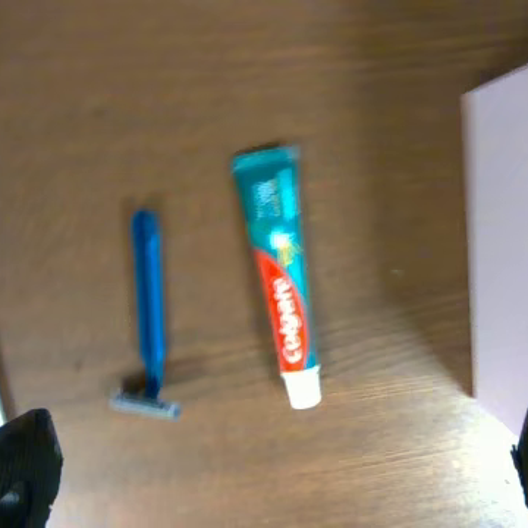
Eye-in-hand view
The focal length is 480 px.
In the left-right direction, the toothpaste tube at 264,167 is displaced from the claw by 1.5 centimeters left.
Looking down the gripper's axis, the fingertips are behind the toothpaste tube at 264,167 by 18.7 centimeters.
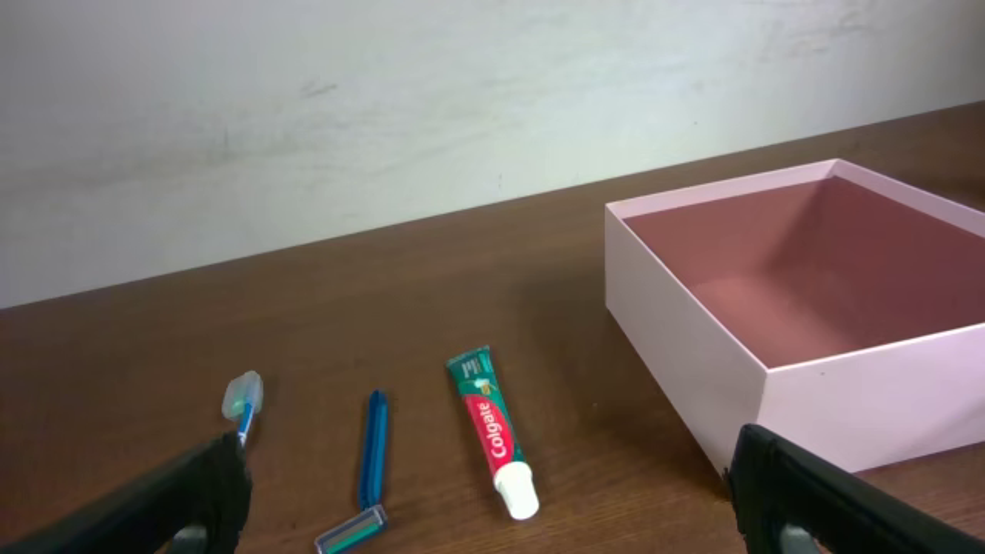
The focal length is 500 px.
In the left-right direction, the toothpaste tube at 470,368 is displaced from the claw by 1.7 centimeters left.
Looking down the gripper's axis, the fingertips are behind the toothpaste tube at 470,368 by 22.2 centimeters.
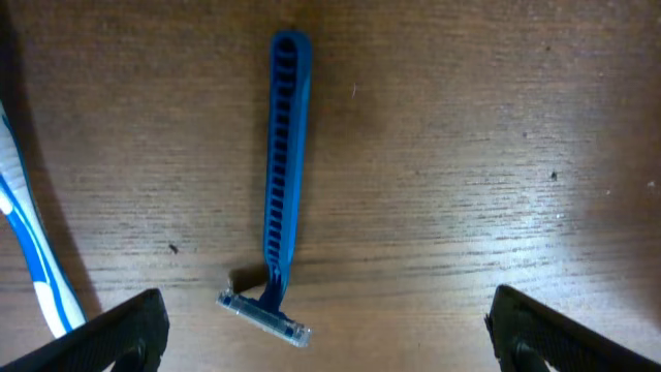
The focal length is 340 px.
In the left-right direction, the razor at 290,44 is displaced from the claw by 1.1 centimeters left.
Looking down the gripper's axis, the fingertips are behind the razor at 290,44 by 3.7 centimeters.
